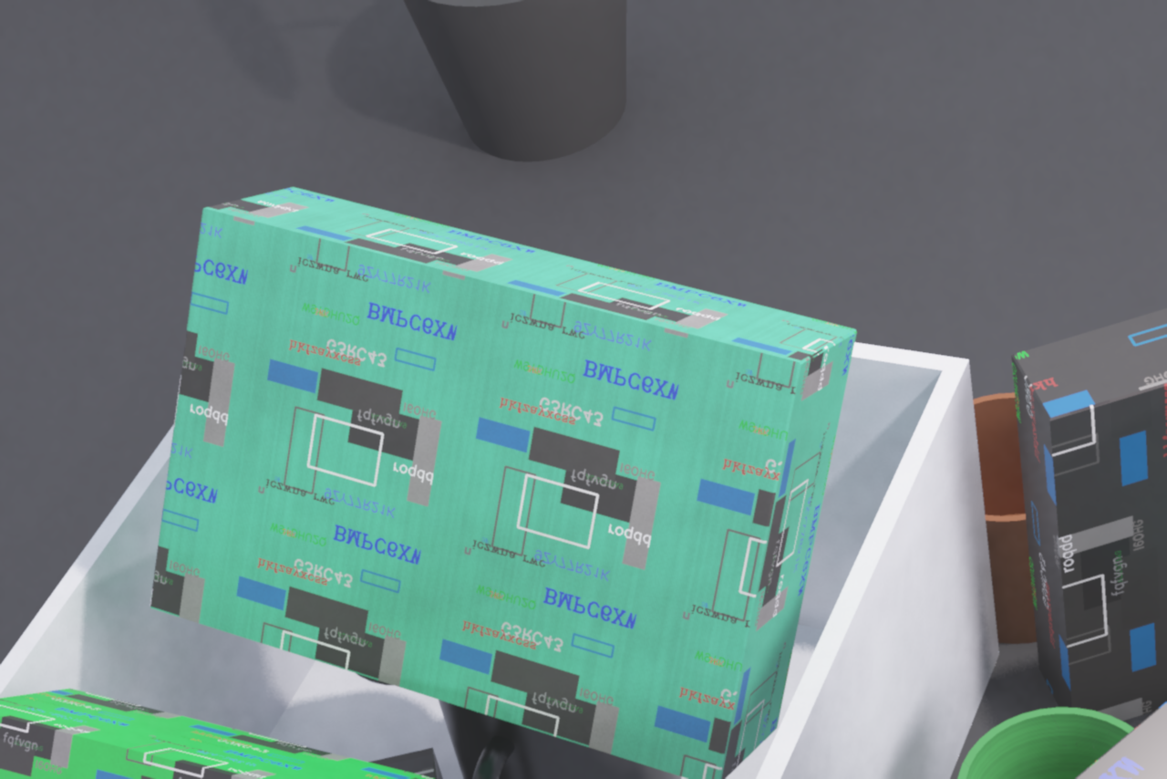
<question>In three-dimensional space, how far apart are point (613,681) and the box near (499,475)?</question>
<answer>Approximately 8.1 centimeters.</answer>
<question>I want to know how far point (789,434) is from the camera.</question>
<answer>It's roughly 87.8 centimeters from the lens.</answer>
<question>Now determine: point (23,470) or point (1077,607), which is farther from the camera?</question>
<answer>That would be point (23,470).</answer>
<question>What's the depth of the box near (499,475) in this frame?</question>
<answer>The box near (499,475) sits about 91.7 centimeters away.</answer>
<question>Which is nearer in depth, point (613,681) or point (574,137)?</question>
<answer>That would be point (613,681).</answer>
<question>Tell me the distance between the camera and point (780,654).</question>
<answer>Roughly 94.5 centimeters.</answer>
<question>Quick sanity check: point (241,285) more than 200 centimeters out from the camera? Return a boolean.</question>
<answer>false</answer>
